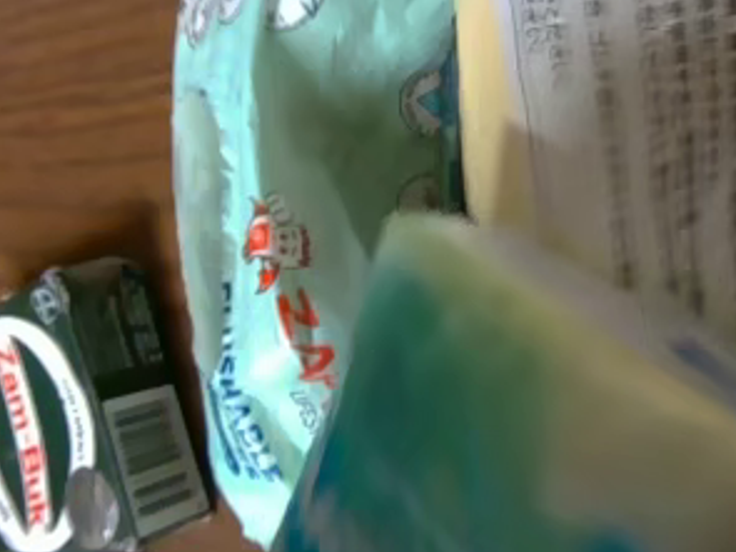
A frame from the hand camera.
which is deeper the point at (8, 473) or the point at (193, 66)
the point at (8, 473)
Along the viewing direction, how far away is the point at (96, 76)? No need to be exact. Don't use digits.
twenty-one centimetres
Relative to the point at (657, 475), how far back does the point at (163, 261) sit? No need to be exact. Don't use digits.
thirteen centimetres
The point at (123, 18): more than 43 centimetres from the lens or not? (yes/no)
no
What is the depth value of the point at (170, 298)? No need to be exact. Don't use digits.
twenty centimetres
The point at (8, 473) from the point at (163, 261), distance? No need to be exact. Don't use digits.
six centimetres
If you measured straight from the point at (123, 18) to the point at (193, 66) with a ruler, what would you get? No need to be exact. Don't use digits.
eight centimetres
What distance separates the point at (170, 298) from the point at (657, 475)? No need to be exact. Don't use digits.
fifteen centimetres
